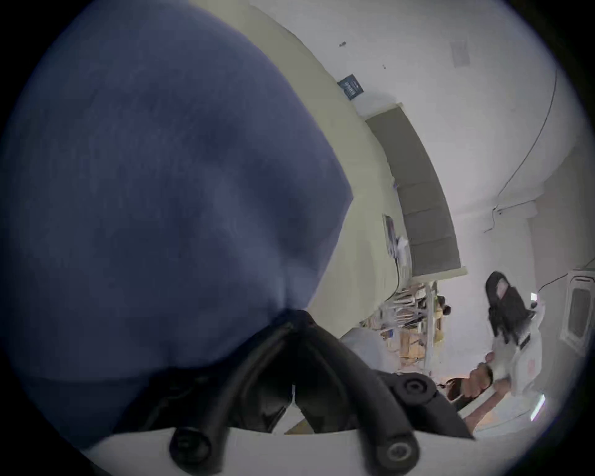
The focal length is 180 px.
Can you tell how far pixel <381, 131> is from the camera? around 0.926 meters
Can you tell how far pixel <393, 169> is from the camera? around 0.871 meters
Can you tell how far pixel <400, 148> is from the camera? around 0.848 meters
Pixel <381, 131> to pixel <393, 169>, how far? around 0.306 meters
